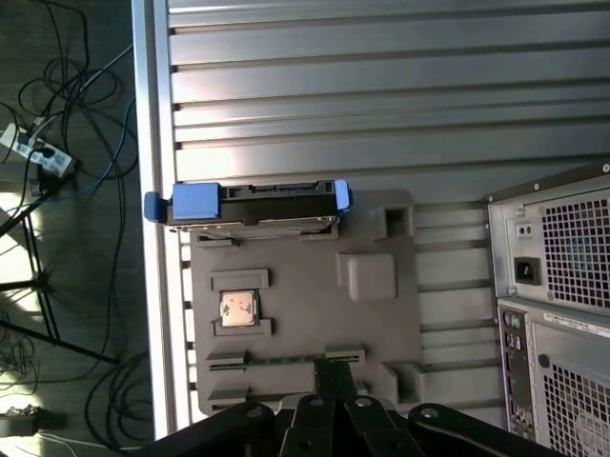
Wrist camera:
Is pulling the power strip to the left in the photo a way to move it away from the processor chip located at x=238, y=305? Yes
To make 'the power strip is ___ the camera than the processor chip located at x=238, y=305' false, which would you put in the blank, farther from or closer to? Closer to
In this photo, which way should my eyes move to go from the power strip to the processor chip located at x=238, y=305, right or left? Right
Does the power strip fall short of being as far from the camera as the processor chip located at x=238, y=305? No
